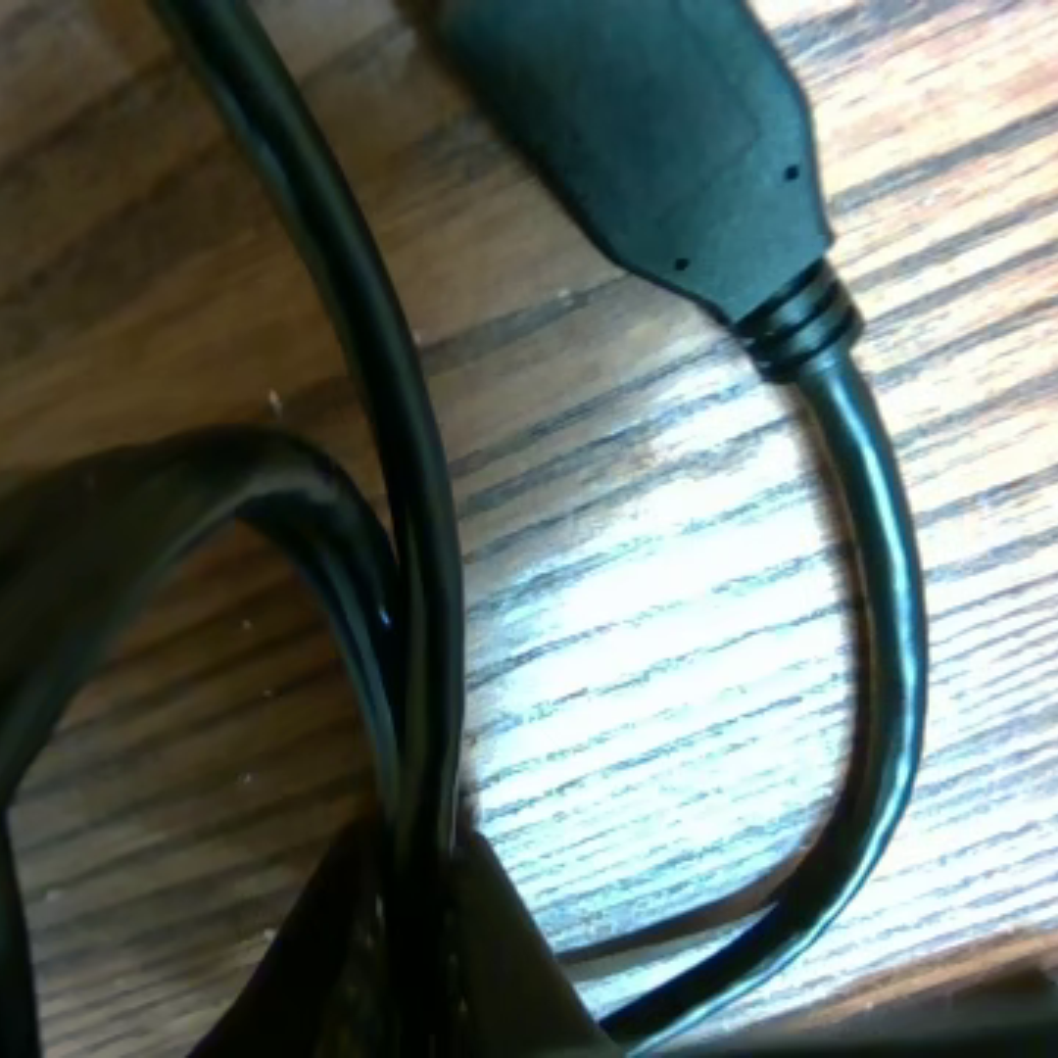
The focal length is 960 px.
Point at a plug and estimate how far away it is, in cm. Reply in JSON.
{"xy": [642, 92], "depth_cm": 6.6}
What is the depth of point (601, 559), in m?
0.08
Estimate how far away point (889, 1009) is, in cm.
11.0
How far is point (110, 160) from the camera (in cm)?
6.8
